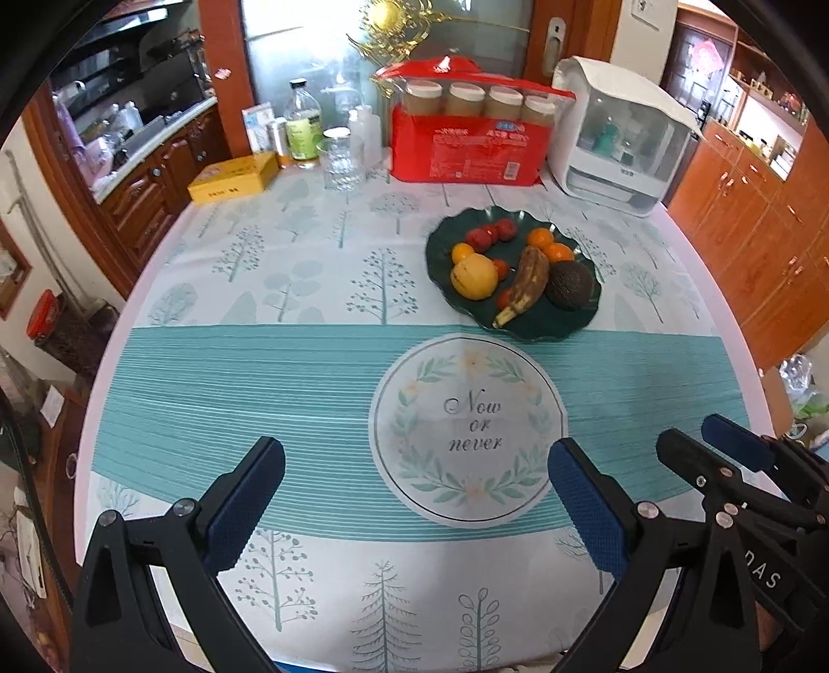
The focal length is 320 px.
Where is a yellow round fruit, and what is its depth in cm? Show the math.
Location: (473, 276)
Opposite edges: (465, 258), (485, 298)
Size in the image = sqrt((485 - 465)^2 + (298 - 258)^2) = 45 px
True size ≈ 5.0 cm
Depth = focal length * true size / size in the image = 320 * 5.0 / 45 = 35.6 cm
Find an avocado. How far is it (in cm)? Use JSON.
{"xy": [568, 288], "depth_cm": 33.6}
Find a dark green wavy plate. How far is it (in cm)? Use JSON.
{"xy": [542, 323], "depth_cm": 35.6}
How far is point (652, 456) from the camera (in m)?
0.280
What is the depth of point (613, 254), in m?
0.447
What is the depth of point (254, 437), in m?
0.288
